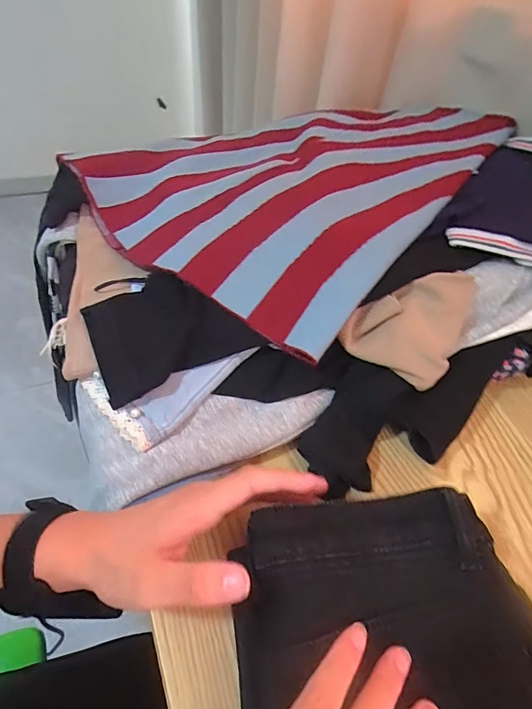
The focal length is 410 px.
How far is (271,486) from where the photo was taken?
0.26 m

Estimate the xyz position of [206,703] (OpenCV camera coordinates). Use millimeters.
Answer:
(-38, 220, 259)

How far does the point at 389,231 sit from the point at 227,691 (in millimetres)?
408

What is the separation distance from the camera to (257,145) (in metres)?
0.60

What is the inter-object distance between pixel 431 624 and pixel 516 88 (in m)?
0.67

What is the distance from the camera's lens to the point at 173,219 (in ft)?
1.53

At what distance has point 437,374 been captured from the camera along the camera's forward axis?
14.37 inches

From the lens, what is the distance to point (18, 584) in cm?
26.2

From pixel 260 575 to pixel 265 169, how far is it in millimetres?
459

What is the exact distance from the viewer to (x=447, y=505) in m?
0.28

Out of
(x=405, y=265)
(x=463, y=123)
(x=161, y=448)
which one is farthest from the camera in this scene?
(x=463, y=123)

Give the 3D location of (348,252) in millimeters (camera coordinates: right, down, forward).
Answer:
(79, -98, 396)

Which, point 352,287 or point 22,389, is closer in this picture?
point 352,287

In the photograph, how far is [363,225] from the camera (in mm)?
427

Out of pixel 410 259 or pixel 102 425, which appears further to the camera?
pixel 410 259

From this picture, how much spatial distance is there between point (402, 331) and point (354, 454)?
0.12 meters

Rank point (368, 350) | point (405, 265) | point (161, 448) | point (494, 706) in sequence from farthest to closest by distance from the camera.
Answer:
point (405, 265)
point (368, 350)
point (161, 448)
point (494, 706)

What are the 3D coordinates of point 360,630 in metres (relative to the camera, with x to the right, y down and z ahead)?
(0.055, 0.160, 0.239)

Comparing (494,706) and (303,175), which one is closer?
(494,706)

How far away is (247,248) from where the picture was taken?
408 mm

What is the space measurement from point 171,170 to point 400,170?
29.0cm

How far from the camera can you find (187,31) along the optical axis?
1.76m

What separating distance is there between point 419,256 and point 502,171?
7.58 inches
